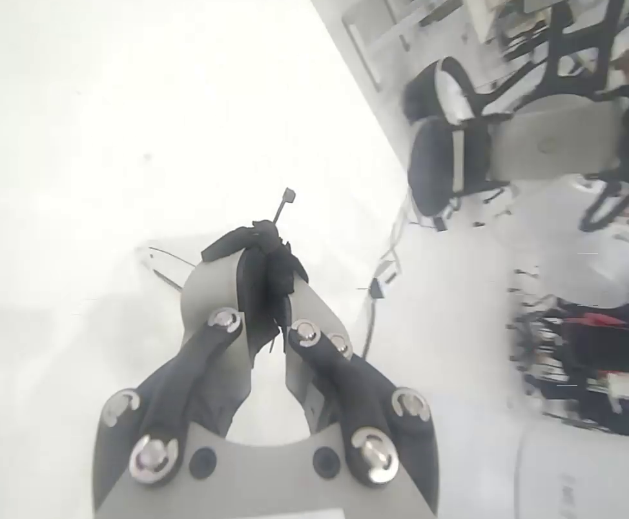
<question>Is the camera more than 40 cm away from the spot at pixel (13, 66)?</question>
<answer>no</answer>
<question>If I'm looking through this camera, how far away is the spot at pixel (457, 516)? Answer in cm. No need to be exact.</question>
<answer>35 cm, roughly.</answer>
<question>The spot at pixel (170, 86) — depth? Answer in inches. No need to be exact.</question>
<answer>About 13 in from the camera.</answer>
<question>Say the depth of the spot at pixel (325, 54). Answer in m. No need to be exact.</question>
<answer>Looks like 0.56 m.</answer>
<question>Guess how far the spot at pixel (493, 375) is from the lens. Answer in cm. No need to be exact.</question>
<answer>I'd estimate 308 cm.</answer>
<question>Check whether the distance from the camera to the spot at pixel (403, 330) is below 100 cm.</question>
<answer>no</answer>
